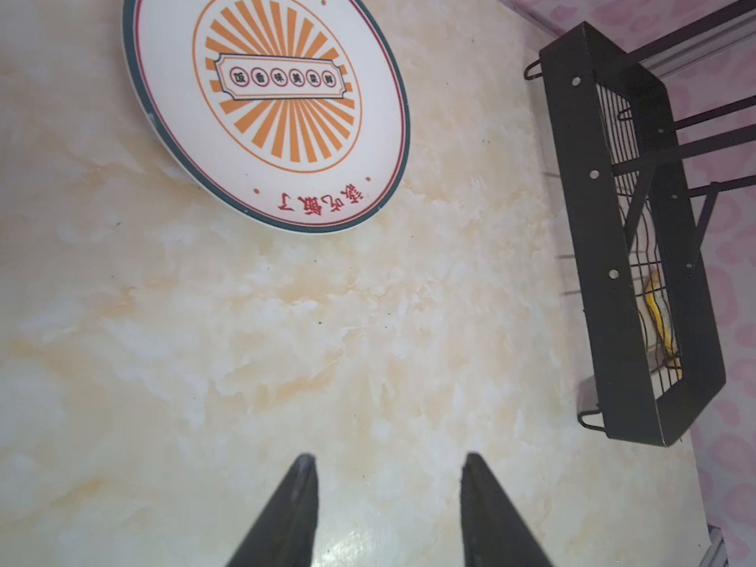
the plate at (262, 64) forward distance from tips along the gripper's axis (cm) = 20.6
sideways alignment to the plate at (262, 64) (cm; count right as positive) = -7.5
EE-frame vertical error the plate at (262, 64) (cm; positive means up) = 8.0
